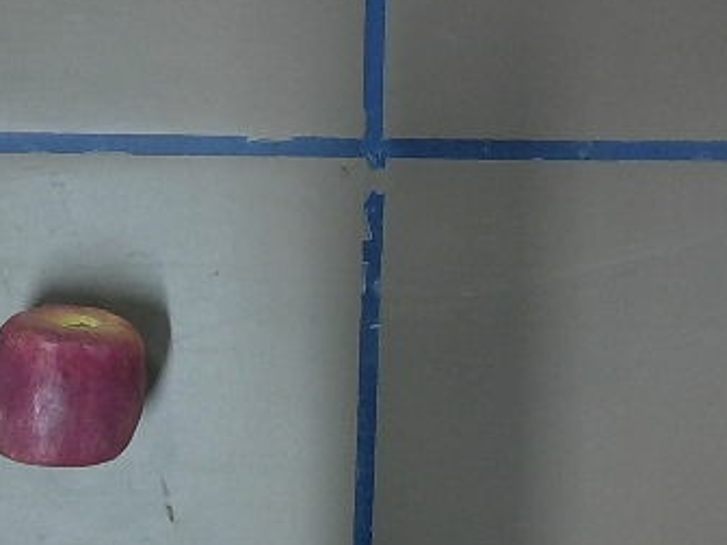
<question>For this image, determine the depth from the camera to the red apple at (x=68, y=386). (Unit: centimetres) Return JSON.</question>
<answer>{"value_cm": 44.3}</answer>
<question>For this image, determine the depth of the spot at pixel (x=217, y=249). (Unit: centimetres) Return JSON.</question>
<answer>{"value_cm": 50.5}</answer>
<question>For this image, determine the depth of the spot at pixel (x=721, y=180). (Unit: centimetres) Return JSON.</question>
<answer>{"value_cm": 51.7}</answer>
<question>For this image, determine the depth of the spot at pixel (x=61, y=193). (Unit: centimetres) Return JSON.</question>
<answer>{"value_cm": 49.2}</answer>
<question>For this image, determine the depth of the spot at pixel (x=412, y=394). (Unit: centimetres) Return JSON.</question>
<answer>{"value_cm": 53.0}</answer>
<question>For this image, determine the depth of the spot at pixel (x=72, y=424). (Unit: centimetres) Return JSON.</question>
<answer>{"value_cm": 44.6}</answer>
